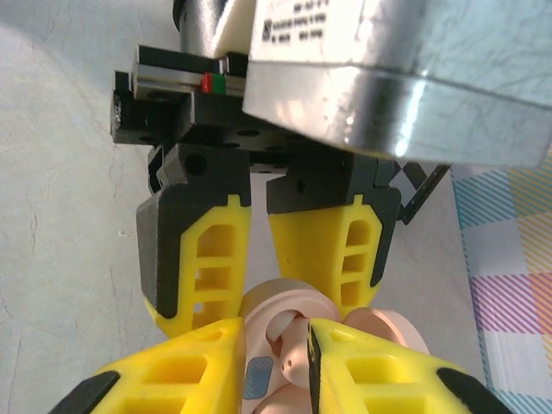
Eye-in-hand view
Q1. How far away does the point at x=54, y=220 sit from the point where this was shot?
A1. I'd estimate 11.8 inches.

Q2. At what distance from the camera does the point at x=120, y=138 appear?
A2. Somewhere near 4.4 inches.

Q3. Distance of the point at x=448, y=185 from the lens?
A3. Around 23.8 inches.

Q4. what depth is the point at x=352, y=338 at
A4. Looks like 3.0 inches.

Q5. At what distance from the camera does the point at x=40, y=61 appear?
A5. 12.7 inches or so.

